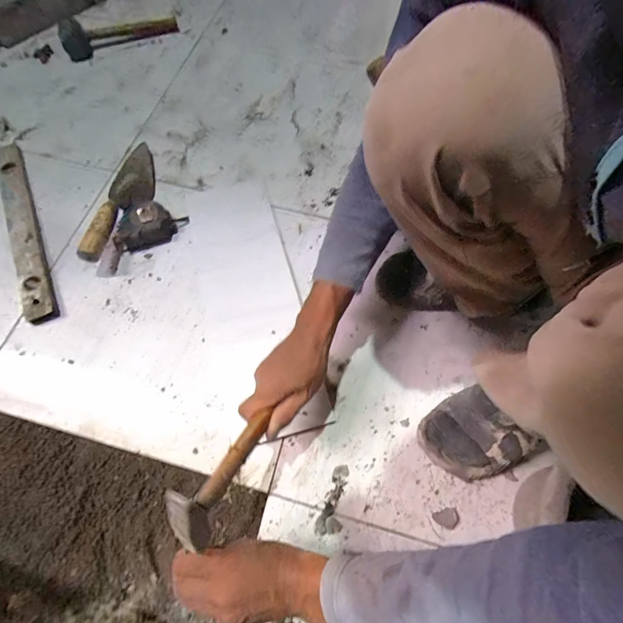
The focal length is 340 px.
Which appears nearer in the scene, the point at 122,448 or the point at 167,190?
the point at 122,448

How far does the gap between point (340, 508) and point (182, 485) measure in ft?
0.758

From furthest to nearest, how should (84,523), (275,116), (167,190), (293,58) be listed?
(293,58) → (275,116) → (167,190) → (84,523)

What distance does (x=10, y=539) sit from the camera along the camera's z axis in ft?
1.477

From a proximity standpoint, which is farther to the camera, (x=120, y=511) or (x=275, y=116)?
(x=275, y=116)

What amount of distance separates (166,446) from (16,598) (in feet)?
0.735

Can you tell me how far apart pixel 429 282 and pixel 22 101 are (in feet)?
3.385

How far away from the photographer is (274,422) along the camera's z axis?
1.279 ft

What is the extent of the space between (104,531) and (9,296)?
0.446 m

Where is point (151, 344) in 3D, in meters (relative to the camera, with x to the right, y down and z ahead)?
(-0.274, 0.056, 0.567)

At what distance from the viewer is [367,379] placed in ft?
1.837

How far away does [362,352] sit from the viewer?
0.577m

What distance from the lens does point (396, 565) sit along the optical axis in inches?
12.85

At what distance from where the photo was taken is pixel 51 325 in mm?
571

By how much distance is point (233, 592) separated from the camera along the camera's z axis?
1.087ft

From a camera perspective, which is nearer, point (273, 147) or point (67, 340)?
point (67, 340)

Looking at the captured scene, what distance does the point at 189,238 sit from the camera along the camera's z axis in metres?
0.647

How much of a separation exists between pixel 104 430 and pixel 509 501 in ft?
2.010

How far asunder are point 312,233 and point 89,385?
47.3 cm

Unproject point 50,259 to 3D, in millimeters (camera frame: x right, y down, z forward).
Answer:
(-513, -103, 646)

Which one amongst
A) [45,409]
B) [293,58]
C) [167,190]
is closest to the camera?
[45,409]

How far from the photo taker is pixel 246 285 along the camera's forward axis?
2.044 feet

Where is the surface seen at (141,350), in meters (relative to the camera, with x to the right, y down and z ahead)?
(-0.288, 0.066, 0.562)
